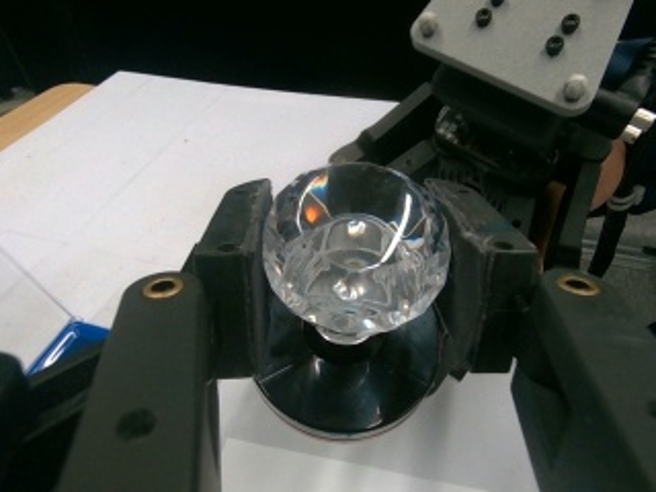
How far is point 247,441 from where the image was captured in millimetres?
216

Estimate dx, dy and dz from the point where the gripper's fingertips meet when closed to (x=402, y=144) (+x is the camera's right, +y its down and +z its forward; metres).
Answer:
(0.028, -0.039, 0.083)

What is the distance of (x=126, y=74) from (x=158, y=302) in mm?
557

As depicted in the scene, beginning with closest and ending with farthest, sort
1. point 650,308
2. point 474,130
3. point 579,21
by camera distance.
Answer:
point 579,21, point 474,130, point 650,308

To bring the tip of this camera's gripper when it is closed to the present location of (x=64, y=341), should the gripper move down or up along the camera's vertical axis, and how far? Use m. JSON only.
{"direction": "down", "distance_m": 0.056}

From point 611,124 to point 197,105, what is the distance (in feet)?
1.41

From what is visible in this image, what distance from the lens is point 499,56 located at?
0.12 meters

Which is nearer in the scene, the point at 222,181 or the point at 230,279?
the point at 230,279

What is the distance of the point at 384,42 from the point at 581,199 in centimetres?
65.8

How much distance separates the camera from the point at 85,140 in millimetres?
429

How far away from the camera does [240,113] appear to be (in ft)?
1.52

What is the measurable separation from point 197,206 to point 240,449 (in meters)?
0.20

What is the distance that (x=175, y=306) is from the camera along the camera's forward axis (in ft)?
0.24

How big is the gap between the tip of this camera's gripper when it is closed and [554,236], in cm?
10.2

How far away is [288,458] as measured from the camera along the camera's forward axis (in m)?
0.21

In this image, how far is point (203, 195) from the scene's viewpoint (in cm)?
36.1

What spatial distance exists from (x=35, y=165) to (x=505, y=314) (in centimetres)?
44.3

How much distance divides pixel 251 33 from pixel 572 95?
0.85 m

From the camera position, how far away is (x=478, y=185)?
6.85 inches

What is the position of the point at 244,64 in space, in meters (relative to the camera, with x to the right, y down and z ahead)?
(-0.168, -0.367, 0.898)

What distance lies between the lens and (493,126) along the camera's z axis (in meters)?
0.15

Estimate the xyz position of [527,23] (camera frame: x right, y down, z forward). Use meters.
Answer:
(0.054, -0.060, 0.119)

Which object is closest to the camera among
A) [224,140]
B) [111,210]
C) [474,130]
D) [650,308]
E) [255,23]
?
[474,130]

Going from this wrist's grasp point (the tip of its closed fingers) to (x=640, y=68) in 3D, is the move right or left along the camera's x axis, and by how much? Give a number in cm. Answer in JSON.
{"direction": "right", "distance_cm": 8.7}

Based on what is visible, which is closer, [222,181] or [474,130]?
[474,130]

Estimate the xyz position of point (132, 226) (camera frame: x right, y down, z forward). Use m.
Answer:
(-0.148, -0.015, 0.334)

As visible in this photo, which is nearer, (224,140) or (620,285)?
(224,140)
